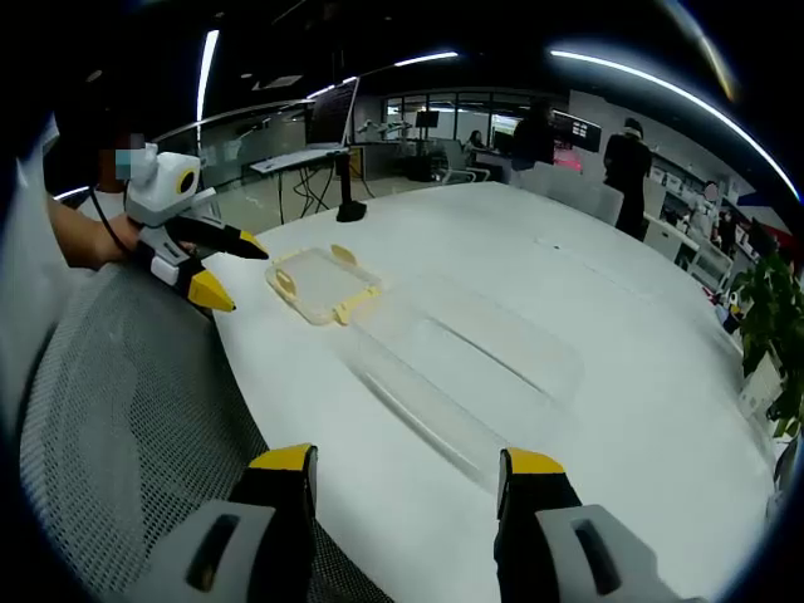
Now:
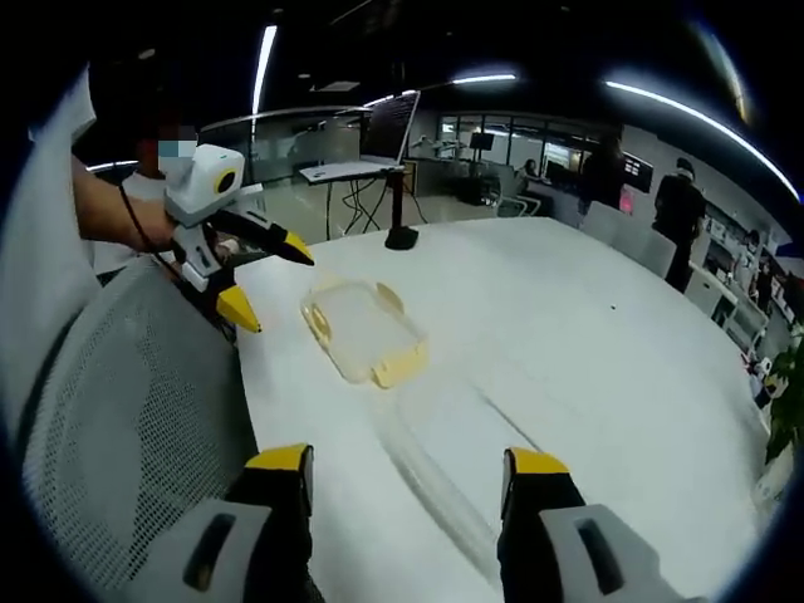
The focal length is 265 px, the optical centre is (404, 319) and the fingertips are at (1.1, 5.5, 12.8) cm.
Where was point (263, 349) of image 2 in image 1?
[237, 317]
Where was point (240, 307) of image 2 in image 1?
[213, 286]
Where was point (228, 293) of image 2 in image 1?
[199, 276]
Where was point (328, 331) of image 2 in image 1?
[292, 287]
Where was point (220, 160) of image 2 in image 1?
[181, 160]
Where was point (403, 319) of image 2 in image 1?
[357, 270]
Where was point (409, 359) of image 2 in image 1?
[365, 299]
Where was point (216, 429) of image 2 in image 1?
[205, 401]
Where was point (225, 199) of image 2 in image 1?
[185, 201]
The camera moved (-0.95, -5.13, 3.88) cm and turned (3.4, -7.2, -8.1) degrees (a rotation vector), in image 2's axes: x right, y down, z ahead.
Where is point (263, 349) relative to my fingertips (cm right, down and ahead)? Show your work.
Same point in image 1: (237, 317)
Lens distortion: too large to triangulate
Depth ≈ 28.2 cm
Right of the camera ≈ -16.8 cm
Down from the camera ≈ 3.6 cm
From the fingertips = (right, down, depth) − fingertips = (-16.8, 3.6, 28.2) − (1.1, 5.5, 12.8) = (-17.9, -1.9, 15.4) cm
Would the fingertips close on that exact spot? no
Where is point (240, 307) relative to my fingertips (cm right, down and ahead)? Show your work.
Same point in image 1: (213, 286)
Lens distortion: too large to triangulate
Depth ≈ 19.9 cm
Right of the camera ≈ -14.3 cm
Down from the camera ≈ -1.1 cm
From the fingertips = (right, down, depth) − fingertips = (-14.3, -1.1, 19.9) − (1.1, 5.5, 12.8) = (-15.4, -6.6, 7.1) cm
Would the fingertips close on that exact spot? no
